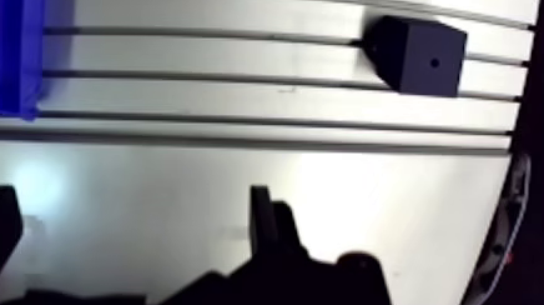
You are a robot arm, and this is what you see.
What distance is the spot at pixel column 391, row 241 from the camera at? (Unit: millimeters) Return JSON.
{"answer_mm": 653}
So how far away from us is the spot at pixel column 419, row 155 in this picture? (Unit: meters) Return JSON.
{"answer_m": 0.602}
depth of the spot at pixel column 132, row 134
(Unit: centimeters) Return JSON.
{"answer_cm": 54.5}
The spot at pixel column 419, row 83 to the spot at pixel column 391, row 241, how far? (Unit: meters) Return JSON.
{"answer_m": 0.254}
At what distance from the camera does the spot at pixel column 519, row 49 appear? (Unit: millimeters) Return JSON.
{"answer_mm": 572}
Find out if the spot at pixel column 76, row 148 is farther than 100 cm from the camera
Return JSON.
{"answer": false}
